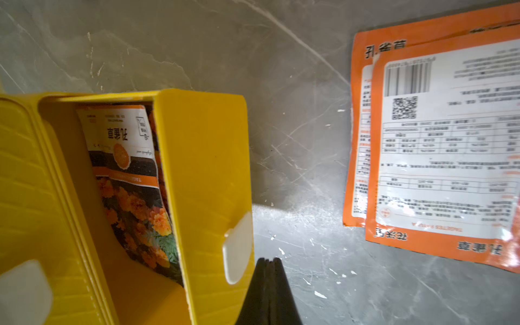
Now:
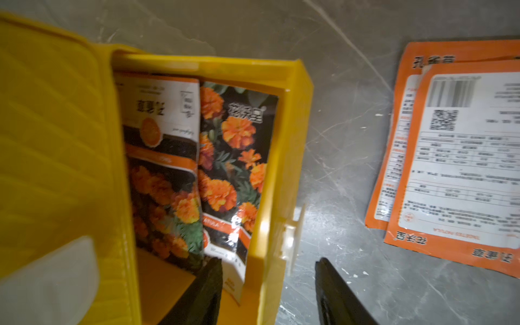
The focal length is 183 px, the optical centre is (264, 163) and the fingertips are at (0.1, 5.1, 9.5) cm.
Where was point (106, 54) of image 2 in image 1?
[33, 103]
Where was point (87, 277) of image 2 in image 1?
[37, 295]
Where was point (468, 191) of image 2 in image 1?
[442, 180]
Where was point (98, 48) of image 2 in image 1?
[24, 99]
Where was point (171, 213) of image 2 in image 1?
[150, 227]
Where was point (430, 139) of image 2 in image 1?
[394, 130]
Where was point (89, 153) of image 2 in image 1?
[30, 187]
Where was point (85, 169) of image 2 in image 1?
[27, 204]
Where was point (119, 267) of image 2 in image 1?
[82, 283]
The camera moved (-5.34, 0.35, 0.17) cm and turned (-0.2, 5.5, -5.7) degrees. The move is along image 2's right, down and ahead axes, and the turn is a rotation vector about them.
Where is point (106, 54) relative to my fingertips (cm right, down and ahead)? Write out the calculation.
In image 1: (33, 103)
Lens distortion: small
Without the rotation = (33, 103) rotated by (0.2, -5.5, 5.7) degrees = (-11, 67)
Shift in x = -11 - 106 = -117 px
Pixels from centre = -11 - 264 = -275 px
Depth = (focal length * move right - pixels from centre * move ahead) / shift = (183 * (-5.34) - (-275) * 0.17) / (-117) = (-977.22 - (-46.75)) / (-117) = -930.47 / (-117) = 8.0 cm
Right of the camera ~ -6.9 cm
Down from the camera ~ -4.4 cm
From the fingertips = (right, down, depth) - fingertips = (-6.9, -4.4, 8.0) - (0.1, 5.1, 9.5) = (-7.0, -9.5, -1.5) cm
Is that point where the fingertips would close? no
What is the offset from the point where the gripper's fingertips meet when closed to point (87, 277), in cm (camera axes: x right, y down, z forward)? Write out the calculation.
In image 1: (37, 295)
Lens distortion: small
Without the rotation = (37, 295) rotated by (0.2, -5.5, 5.7) degrees = (-28, 286)
Shift in x = -28 - 87 = -115 px
Pixels from centre = -28 - 264 = -292 px
Depth = (focal length * move right - pixels from centre * move ahead) / shift = (183 * (-5.34) - (-292) * 0.17) / (-115) = (-977.22 - (-49.64)) / (-115) = -927.58 / (-115) = 8.1 cm
Right of the camera ~ -7.9 cm
Down from the camera ~ 4.7 cm
From the fingertips = (right, down, depth) - fingertips = (-7.9, 4.7, 8.1) - (0.1, 5.1, 9.5) = (-8.0, -0.4, -1.4) cm
Is that point where the fingertips would close? no
